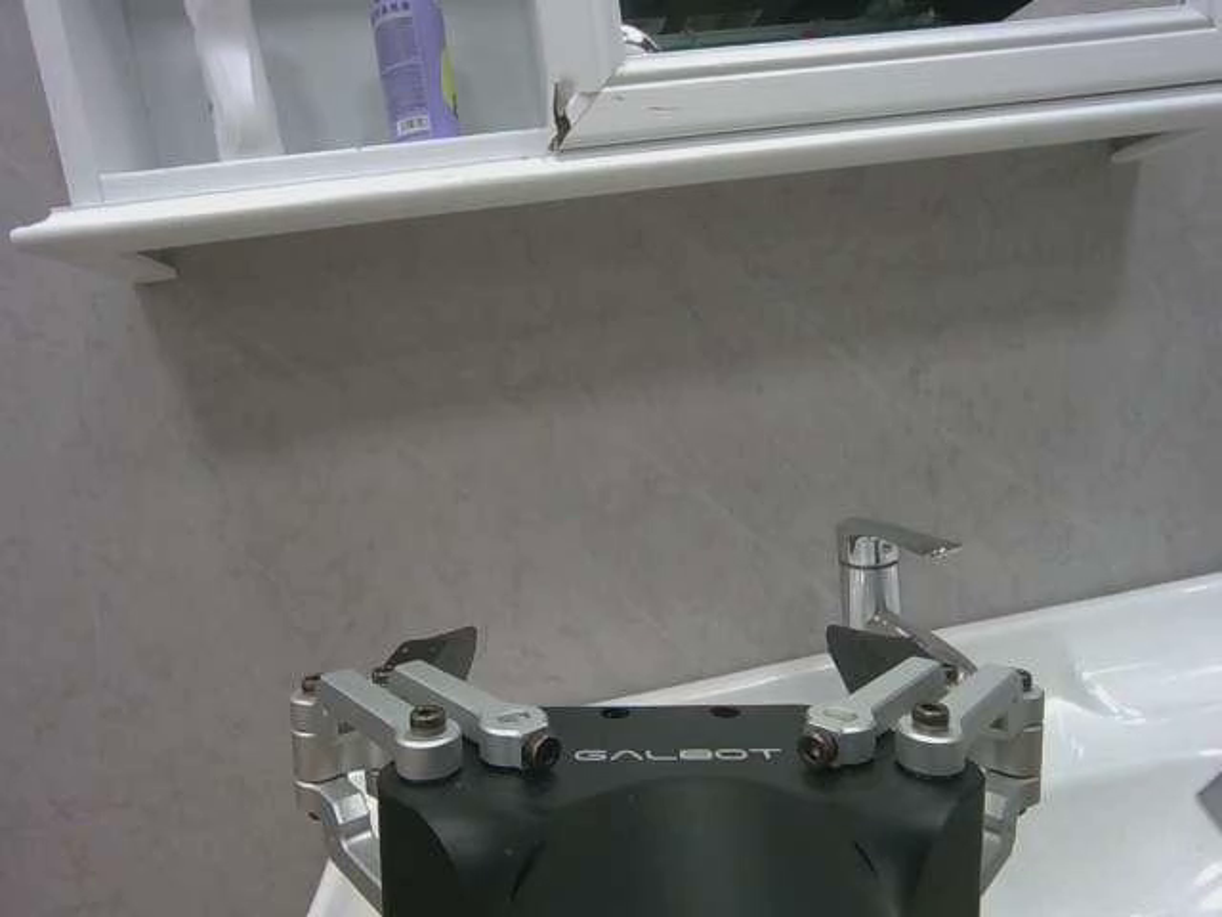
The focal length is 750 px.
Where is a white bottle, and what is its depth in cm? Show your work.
Position in the image: (243, 123)
Edges: (204, 83), (264, 70)
Apparent size = sqrt((264 - 204)**2 + (83 - 70)**2) = 61 px
Physical size ~ 3.4 cm
Distance from the camera = focal length * physical size / apparent size = 750 * 3.4 / 61 = 41.8 cm
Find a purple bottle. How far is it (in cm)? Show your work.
Position in the image: (409, 29)
Edges: (380, 74), (449, 62)
Apparent size = sqrt((449 - 380)**2 + (74 - 62)**2) = 70 px
Physical size ~ 4.3 cm
Distance from the camera = focal length * physical size / apparent size = 750 * 4.3 / 70 = 46.1 cm
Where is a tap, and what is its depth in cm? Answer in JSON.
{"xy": [867, 545], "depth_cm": 51.0}
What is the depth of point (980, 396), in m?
0.61
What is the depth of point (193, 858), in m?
0.56
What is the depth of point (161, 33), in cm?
49.1
